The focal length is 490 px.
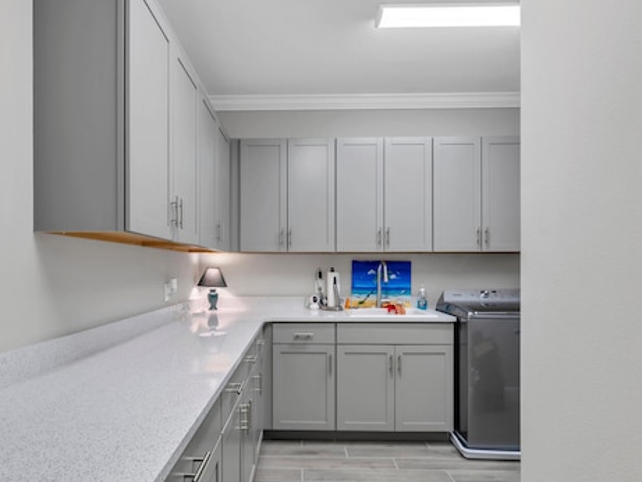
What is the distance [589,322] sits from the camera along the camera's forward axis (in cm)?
128

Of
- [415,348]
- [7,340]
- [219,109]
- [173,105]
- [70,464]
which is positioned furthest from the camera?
[219,109]

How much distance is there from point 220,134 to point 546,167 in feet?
8.08

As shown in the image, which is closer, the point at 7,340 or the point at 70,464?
the point at 70,464

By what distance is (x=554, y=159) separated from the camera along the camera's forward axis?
149cm

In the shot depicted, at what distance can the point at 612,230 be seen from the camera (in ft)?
3.95

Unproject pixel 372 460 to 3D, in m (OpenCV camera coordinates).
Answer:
(0.33, 1.42, 3.12)

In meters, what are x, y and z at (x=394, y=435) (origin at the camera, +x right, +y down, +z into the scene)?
(0.53, 1.41, 3.50)

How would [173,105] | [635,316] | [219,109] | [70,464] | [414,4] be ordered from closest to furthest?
[70,464]
[635,316]
[173,105]
[414,4]
[219,109]

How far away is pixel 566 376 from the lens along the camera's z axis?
139cm

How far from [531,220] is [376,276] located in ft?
8.36

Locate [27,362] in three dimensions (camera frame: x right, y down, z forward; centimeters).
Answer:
(-95, 39, 152)

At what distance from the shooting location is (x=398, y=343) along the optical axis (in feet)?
11.5

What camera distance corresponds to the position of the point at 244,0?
2.69m

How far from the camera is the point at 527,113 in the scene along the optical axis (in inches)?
66.4

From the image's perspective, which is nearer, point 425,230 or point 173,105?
point 173,105

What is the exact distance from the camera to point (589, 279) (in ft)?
4.24

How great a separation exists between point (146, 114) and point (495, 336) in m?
2.57

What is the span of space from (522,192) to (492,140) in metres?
2.35

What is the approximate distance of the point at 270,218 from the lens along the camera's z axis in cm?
388

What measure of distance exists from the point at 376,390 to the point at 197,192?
189cm

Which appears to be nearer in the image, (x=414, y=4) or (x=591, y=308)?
(x=591, y=308)

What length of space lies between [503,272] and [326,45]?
2.32 meters
